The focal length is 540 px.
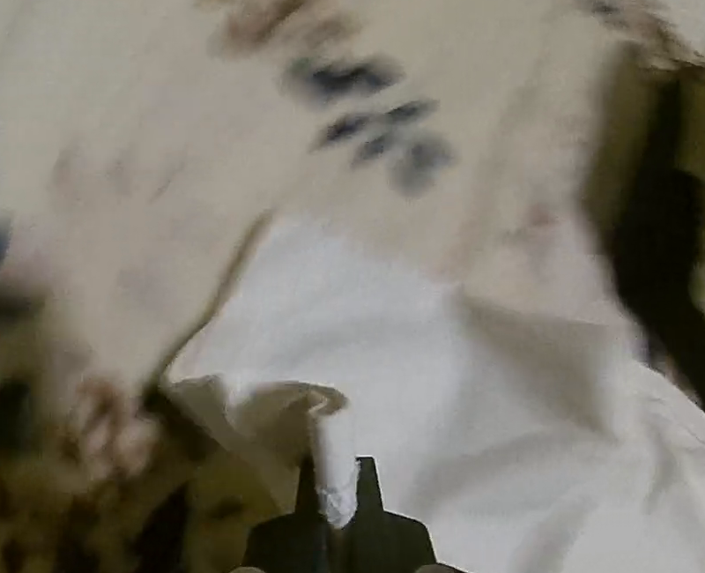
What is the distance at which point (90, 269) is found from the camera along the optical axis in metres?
0.145

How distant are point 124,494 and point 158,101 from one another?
130 mm

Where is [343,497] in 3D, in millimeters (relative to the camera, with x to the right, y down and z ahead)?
(-2, 41, 98)

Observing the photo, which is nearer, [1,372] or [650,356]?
[1,372]

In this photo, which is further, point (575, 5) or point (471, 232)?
point (575, 5)

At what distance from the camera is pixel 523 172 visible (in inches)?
9.03

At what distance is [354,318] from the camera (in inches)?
6.69

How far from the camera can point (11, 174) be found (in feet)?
0.471

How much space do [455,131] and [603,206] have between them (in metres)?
0.085

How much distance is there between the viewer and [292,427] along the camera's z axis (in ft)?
0.387

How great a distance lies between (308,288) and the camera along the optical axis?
0.552 ft

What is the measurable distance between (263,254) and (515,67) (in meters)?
0.183

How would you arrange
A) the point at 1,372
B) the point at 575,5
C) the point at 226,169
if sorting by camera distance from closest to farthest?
the point at 1,372 < the point at 226,169 < the point at 575,5

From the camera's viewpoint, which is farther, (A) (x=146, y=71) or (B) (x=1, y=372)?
(A) (x=146, y=71)

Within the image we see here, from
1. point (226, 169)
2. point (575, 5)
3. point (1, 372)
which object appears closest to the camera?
point (1, 372)

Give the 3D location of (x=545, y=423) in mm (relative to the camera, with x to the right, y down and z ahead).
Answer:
(69, 48, 178)

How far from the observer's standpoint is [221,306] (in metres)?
0.155

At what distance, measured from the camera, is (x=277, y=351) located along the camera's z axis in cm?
15.5

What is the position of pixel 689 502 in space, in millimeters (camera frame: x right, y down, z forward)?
(156, 95, 195)

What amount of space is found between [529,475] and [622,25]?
13.36 inches

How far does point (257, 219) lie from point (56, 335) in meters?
0.073

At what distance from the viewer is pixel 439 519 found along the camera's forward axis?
0.505ft

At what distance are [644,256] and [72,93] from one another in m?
0.250
